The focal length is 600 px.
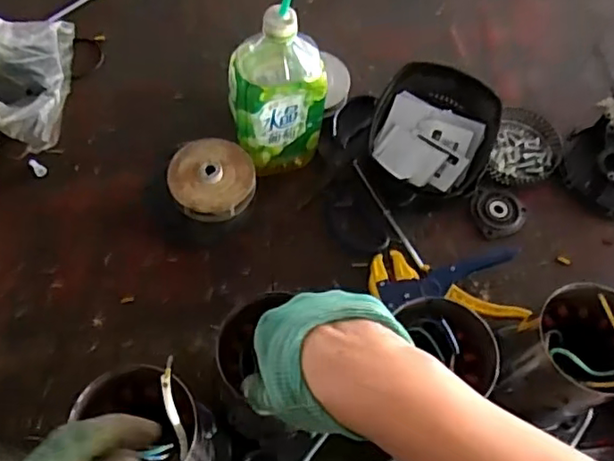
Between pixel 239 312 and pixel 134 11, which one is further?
pixel 134 11

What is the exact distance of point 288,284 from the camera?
0.668m

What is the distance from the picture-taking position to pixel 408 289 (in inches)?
25.41

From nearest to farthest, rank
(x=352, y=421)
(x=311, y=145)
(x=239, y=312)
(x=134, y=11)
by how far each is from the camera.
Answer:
(x=352, y=421)
(x=239, y=312)
(x=311, y=145)
(x=134, y=11)

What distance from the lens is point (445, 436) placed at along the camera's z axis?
12.04 inches

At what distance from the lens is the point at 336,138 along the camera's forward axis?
2.436 feet

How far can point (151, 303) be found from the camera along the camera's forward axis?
643 mm

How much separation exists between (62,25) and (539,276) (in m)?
0.689

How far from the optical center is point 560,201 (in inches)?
28.59

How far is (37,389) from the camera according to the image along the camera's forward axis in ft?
1.936

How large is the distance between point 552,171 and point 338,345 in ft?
1.625

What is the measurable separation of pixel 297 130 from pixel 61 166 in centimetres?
28.8

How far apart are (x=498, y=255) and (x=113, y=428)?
50.7 cm

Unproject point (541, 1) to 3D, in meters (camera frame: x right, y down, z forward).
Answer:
(0.336, -0.328, 0.872)

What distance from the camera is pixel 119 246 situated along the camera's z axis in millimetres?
667

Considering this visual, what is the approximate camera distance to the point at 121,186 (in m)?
0.701

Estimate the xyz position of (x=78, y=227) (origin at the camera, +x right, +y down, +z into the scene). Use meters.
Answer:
(-0.260, -0.004, 0.675)

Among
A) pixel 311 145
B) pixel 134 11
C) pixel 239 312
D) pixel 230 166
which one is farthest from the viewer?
pixel 134 11

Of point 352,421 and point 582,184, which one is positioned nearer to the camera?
point 352,421

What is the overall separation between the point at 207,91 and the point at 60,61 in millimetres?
195

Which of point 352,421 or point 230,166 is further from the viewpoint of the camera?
point 230,166

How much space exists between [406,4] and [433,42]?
0.072m

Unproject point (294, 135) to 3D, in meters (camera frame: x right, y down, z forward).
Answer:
(-0.015, -0.106, 0.669)
